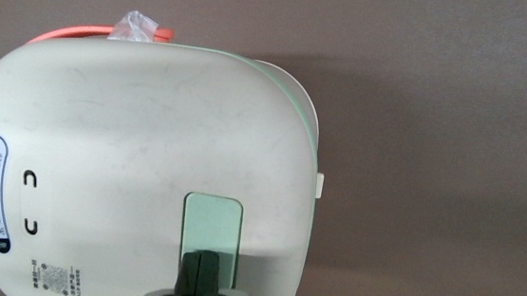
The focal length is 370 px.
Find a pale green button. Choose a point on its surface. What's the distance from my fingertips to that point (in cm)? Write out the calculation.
Where the fingertips would meet: at (204, 264), depth ≈ 15.5 cm
Pale green button: at (211, 216), depth ≈ 15.1 cm
Forward = object depth - fingertip depth = 15.1 - 15.5 = -0.4 cm
Right of the fingertips ≈ 0.3 cm
Down from the fingertips ≈ -2.1 cm
Straight-line distance = √(forward² + right² + down²) = √((-0.4)² + 0.3² + (-2.1)²) = 2.2 cm
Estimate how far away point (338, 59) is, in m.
0.300
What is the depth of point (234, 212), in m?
0.149
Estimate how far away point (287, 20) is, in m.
0.306
